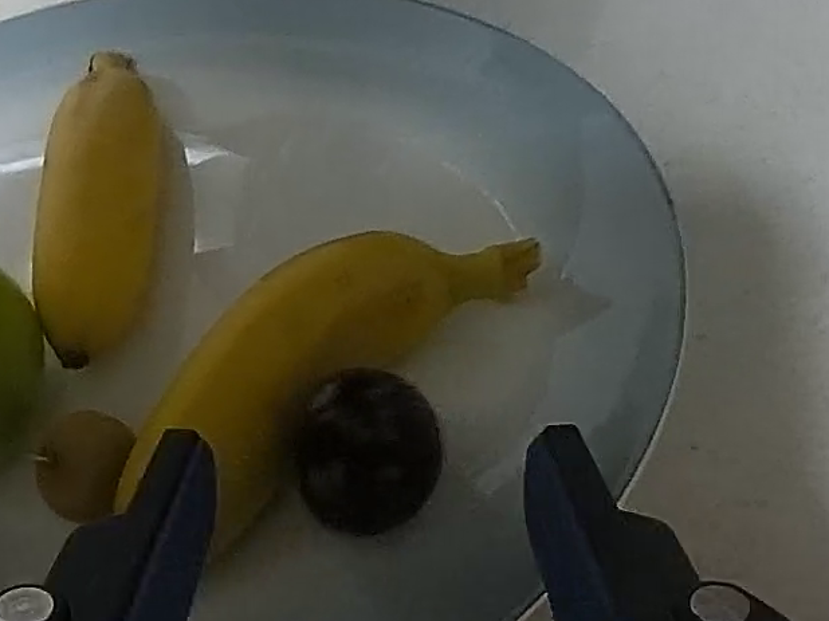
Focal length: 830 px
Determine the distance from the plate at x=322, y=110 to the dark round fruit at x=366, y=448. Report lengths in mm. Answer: 110 mm
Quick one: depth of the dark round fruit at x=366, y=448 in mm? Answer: 135 mm
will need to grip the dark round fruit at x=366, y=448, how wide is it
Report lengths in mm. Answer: 26 mm
